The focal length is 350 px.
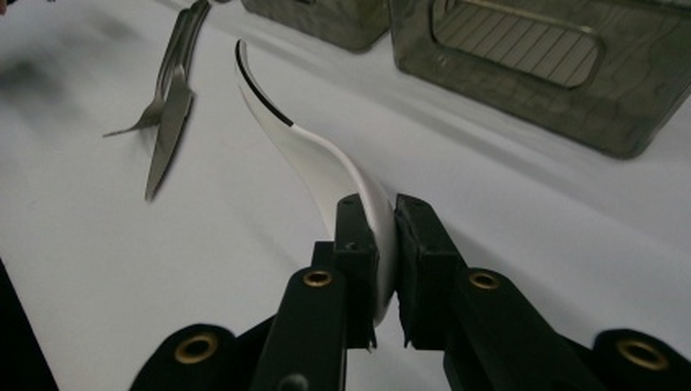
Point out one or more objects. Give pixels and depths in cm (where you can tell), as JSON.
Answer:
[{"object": "spoon", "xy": [316, 158]}, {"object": "fork", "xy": [165, 77], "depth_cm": 29.5}]

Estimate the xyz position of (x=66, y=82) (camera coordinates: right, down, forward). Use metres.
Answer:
(-0.260, -0.107, 0.328)

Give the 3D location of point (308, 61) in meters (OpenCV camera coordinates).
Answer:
(-0.027, -0.102, 0.266)

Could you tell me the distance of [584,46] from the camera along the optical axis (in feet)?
0.704

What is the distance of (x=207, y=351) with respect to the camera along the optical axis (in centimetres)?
5.6

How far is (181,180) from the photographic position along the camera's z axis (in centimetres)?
23.2

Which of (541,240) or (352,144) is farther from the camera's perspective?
(352,144)

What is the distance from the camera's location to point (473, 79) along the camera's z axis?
19.7cm

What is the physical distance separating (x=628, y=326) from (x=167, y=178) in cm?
25.7

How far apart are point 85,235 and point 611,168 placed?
304 mm

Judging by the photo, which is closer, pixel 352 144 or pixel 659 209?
pixel 659 209

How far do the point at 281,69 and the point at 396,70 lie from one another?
89mm

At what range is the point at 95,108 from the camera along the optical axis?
296mm

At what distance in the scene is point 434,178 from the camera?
191 millimetres

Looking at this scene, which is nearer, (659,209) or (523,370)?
(523,370)

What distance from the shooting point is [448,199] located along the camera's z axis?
0.182 meters

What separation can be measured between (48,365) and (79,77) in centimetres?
26.2

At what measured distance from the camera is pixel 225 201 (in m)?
0.215
